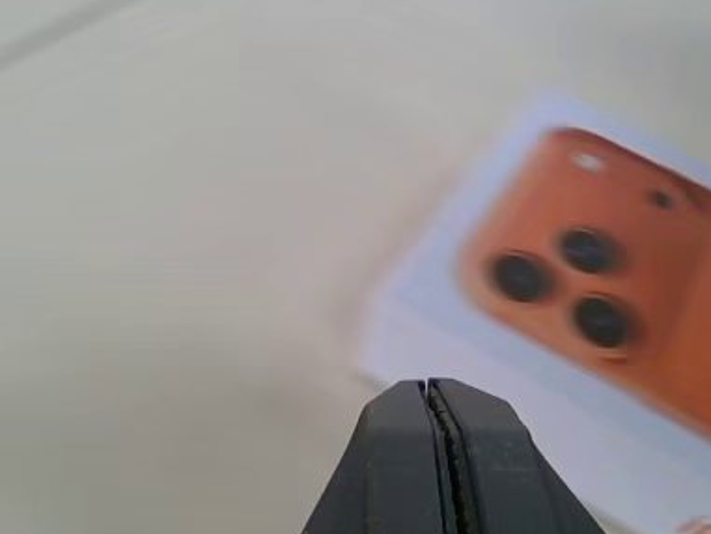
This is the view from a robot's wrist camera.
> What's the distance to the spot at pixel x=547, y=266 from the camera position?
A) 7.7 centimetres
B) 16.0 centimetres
B)
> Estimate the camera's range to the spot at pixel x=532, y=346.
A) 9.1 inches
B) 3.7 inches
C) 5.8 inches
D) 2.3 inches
C)
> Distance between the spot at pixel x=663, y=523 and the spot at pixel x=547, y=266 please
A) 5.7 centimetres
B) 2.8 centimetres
A)
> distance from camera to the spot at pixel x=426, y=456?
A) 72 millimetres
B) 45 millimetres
A)
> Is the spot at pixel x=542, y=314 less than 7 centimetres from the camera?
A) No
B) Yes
A)
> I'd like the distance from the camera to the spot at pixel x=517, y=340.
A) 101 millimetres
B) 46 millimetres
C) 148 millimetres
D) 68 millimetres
C)
